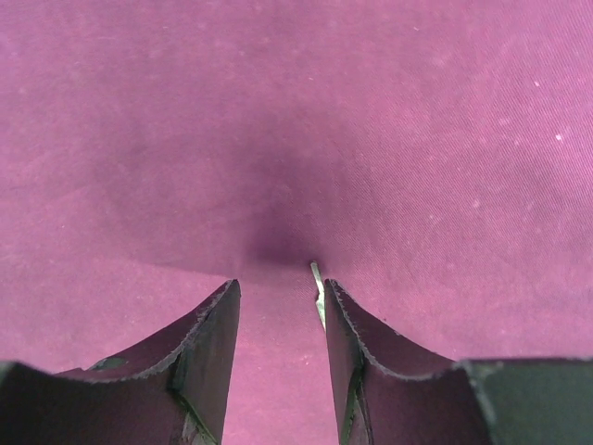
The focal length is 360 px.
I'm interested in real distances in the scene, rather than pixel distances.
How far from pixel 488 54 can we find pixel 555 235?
0.270 feet

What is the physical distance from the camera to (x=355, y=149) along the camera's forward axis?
0.128 meters

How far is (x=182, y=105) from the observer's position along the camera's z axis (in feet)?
0.389

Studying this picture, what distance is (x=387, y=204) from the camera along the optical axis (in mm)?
139

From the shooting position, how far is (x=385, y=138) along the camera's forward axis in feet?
0.414

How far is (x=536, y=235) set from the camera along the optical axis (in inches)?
5.82

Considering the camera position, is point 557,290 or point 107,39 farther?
point 557,290

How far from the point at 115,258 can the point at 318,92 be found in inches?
4.13

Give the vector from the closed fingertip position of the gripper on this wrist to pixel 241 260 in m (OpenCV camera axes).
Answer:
(-0.017, -0.010, 0.002)

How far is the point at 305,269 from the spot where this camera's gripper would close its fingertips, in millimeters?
12

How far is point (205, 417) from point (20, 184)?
0.110 metres

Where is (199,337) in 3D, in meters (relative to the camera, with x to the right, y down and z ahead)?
(-0.025, 0.028, 0.088)

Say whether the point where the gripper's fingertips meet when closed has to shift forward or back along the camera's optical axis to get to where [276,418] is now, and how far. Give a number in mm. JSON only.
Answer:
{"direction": "forward", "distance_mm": 58}

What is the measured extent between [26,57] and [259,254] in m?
0.101

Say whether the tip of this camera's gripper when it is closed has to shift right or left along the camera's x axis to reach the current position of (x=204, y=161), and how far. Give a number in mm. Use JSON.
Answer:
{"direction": "left", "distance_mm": 27}

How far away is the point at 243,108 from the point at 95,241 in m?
0.082

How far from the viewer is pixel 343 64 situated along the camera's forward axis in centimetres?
11.4

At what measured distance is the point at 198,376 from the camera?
3.28 inches

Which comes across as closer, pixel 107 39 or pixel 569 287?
pixel 107 39

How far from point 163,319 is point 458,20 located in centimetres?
16.4

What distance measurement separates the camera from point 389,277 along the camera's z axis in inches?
6.19

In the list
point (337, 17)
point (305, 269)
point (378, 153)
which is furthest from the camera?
point (305, 269)

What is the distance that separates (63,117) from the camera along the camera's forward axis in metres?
0.119

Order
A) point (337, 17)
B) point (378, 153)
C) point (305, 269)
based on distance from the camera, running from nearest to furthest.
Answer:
1. point (337, 17)
2. point (378, 153)
3. point (305, 269)

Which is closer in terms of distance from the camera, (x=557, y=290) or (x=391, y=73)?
(x=391, y=73)

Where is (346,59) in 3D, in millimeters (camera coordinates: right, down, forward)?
(14, -52, 113)

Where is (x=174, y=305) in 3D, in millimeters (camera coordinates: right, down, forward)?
(-58, 36, 162)
